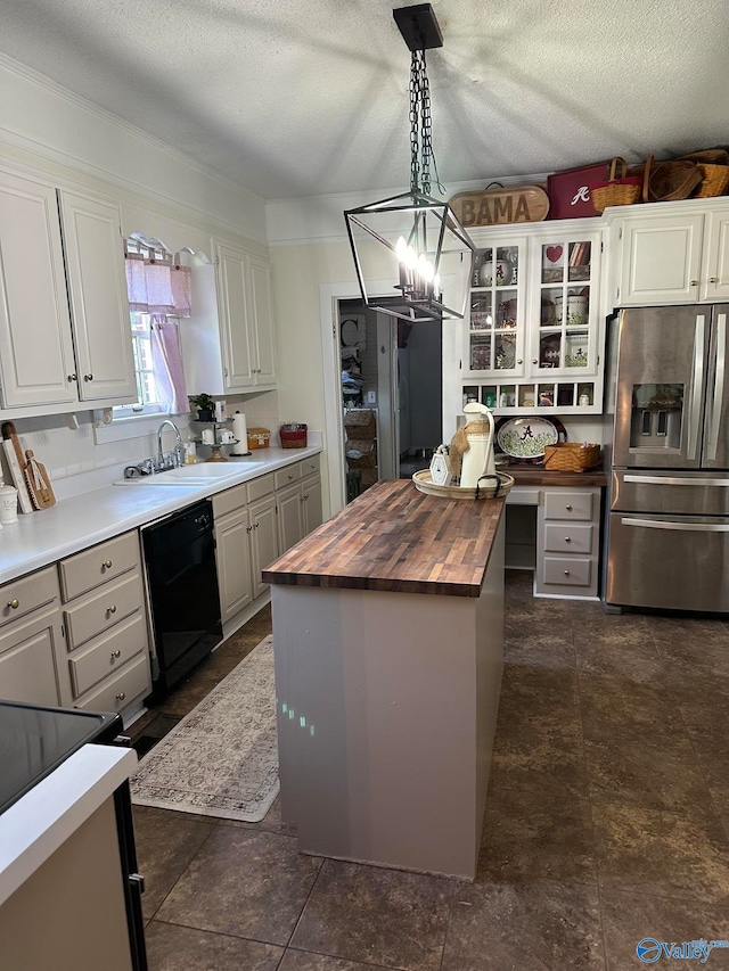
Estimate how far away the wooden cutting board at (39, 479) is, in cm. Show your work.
Opposite edges: (28, 449), (46, 509)
Real size: about 27.5 cm
Size in the image = sqrt((46 - 28)^2 + (509 - 449)^2) = 63 px
Focal length: about 640 px
Depth = focal length * real size / size in the image = 640 * 27.5 / 63 = 279.4 cm
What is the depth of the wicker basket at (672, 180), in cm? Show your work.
Opposite edges: (644, 179), (702, 179)
Real size: about 33.0 cm
Size in the image = 702 - 644 = 58 px
Depth = focal length * real size / size in the image = 640 * 33.0 / 58 = 364.1 cm
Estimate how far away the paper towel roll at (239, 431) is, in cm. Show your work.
Opposite edges: (240, 411), (239, 456)
Real size: about 30.4 cm
Size in the image = sqrt((240 - 239)^2 + (456 - 411)^2) = 45 px
Depth = focal length * real size / size in the image = 640 * 30.4 / 45 = 432.4 cm
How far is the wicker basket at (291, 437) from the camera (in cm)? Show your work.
Opposite edges: (278, 436), (307, 436)
Real size: about 21.6 cm
Size in the image = 307 - 278 = 29 px
Depth = focal length * real size / size in the image = 640 * 21.6 / 29 = 476.7 cm
